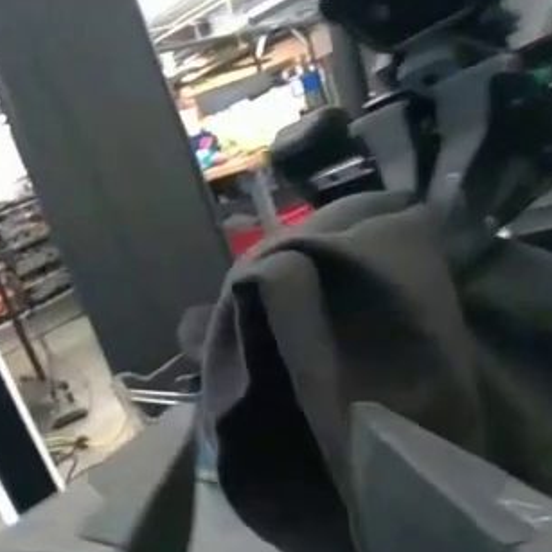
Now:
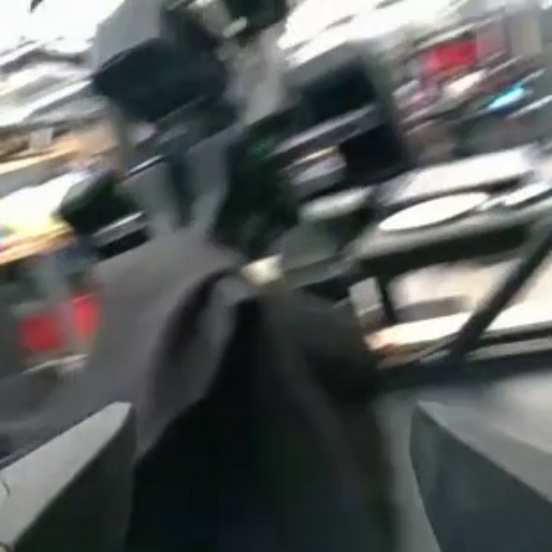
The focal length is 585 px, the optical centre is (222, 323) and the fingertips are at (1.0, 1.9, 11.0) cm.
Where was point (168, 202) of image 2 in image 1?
[406, 146]
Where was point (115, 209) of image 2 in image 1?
[339, 152]
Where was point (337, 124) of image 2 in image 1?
out of view
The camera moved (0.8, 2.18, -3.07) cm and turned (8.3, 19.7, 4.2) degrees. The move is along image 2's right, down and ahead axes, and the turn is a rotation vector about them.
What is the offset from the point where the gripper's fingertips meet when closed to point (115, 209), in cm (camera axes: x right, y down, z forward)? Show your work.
In image 1: (339, 152)
Lens distortion: small
Corrected for the turn = (339, 152) rotated by (-8.3, -19.7, -4.2) degrees = (126, 242)
Parallax in y = 242 - 209 = 33 px
Pixels from centre = 242 - 323 = -81 px
Depth = (focal length * move down - pixels from centre * move ahead) / parallax = (585 * 2.18 - (-81) * (-3.07)) / 33 = (1275.3 - 248.67) / 33 = 1026.63 / 33 = 31.1 cm
Right of the camera = (x - centre x) * depth / focal length = (115 - 222) * 31.1 / 585 = -5.7 cm
Down from the camera = (y - centre y) * depth / focal length = (209 - 323) * 31.1 / 585 = -6.1 cm
From the fingertips = (right, down, depth) - fingertips = (-5.7, -6.1, 31.1) - (1.0, 1.9, 11.0) = (-6.7, -8.0, 20.1) cm
Would closing now pinch that exact spot? no
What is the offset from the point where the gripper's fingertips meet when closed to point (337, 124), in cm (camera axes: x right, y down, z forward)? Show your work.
In image 1: out of view, so can't triangulate
Depth by eye: about 25.3 cm
Right of the camera = (x - centre x) * depth / focal length = (337 - 222) * 25.3 / 585 = 5.0 cm
Down from the camera = (y - centre y) * depth / focal length = (124 - 323) * 25.3 / 585 = -8.6 cm
From the fingertips = (right, down, depth) - fingertips = (5.0, -8.6, 25.3) - (1.0, 1.9, 11.0) = (4.0, -10.5, 14.3) cm
Would closing now pinch that exact spot? no
